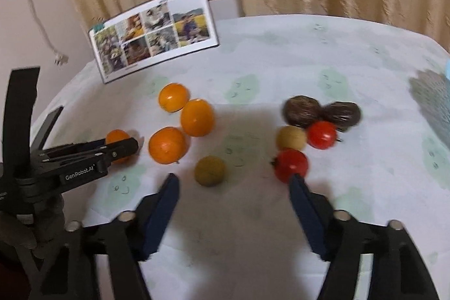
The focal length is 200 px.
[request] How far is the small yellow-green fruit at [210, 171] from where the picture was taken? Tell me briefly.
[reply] 16.0 centimetres or so.
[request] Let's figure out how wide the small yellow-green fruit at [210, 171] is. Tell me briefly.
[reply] Somewhere near 2.8 centimetres.
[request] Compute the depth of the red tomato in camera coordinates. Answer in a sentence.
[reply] The red tomato sits about 14.5 centimetres away.
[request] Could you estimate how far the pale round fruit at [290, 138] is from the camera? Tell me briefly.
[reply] Somewhere near 16.7 centimetres.
